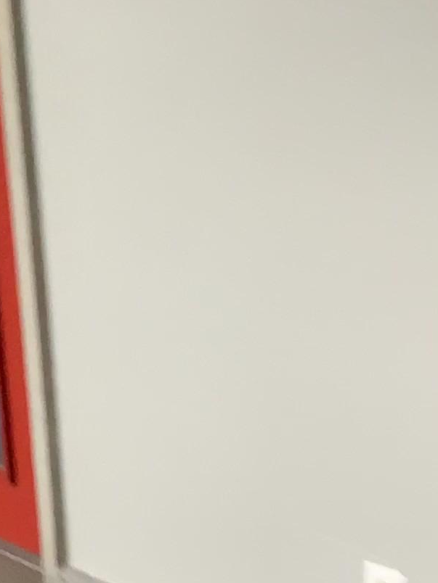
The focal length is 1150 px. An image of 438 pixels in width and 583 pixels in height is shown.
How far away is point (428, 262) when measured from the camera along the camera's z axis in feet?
6.76

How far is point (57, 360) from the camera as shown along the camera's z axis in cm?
283

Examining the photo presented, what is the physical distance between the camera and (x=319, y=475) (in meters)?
2.32

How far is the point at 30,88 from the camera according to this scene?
8.87ft

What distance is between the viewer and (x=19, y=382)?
2.95m

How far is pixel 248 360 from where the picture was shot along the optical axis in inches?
94.4

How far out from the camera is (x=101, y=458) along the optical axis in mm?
2800

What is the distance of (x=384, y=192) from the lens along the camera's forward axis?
6.89 ft

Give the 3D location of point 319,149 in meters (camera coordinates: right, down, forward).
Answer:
(0.18, -0.26, 2.18)

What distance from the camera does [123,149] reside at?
2546 mm
